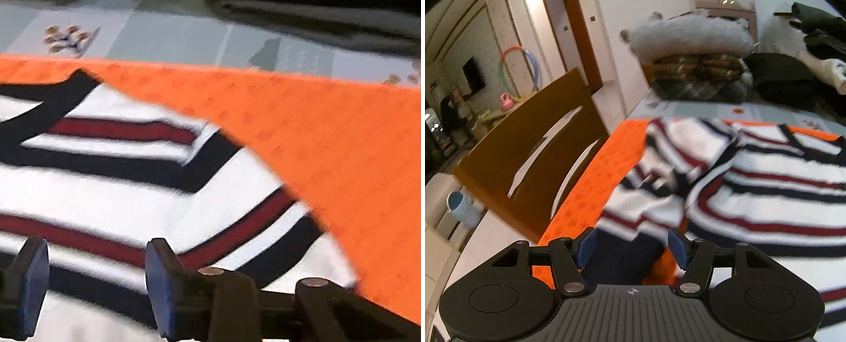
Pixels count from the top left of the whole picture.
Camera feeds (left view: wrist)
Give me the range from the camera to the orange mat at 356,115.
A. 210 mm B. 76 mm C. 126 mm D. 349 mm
D
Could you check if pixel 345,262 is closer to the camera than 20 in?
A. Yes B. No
A
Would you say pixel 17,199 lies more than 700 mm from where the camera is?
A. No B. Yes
A
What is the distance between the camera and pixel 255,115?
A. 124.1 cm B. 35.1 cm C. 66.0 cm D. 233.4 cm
B
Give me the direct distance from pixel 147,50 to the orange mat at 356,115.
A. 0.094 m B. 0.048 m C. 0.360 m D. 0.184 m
D
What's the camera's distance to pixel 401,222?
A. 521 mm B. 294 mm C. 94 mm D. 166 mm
B
